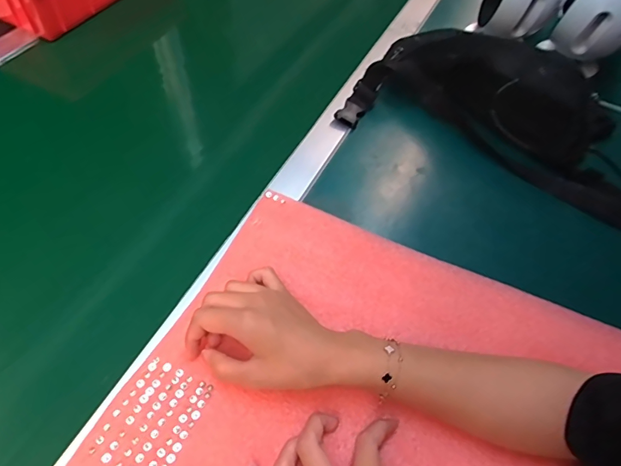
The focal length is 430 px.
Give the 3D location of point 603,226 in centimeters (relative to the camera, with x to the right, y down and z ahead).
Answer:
(32.4, -0.7, 48.8)

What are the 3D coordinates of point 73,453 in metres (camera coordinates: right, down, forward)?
(-0.170, 0.158, 0.308)

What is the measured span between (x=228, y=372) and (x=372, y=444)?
11.3 centimetres

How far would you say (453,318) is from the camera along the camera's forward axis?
0.396 m

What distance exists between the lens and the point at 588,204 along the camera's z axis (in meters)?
0.490

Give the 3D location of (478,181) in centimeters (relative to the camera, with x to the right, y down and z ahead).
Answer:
(19.8, -6.0, 51.5)

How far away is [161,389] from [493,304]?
301 mm

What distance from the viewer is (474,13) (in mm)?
704

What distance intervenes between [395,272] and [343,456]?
0.551 ft

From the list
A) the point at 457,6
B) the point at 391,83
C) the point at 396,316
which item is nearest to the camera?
the point at 396,316

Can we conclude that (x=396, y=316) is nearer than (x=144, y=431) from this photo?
No

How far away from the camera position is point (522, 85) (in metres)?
0.497

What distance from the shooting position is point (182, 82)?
1047 millimetres

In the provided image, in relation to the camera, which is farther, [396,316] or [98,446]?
[396,316]

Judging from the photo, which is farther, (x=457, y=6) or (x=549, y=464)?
(x=457, y=6)

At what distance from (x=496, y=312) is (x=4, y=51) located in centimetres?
67.7

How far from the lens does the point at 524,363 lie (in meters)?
0.328

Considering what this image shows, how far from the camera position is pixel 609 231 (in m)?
0.487

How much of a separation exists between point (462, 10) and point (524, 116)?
0.343 metres

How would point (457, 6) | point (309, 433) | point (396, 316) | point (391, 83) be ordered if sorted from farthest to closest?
point (457, 6) → point (391, 83) → point (396, 316) → point (309, 433)

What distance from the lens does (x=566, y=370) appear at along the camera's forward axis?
12.75 inches

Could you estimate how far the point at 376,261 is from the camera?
420 mm

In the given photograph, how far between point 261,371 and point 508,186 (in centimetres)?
36.3
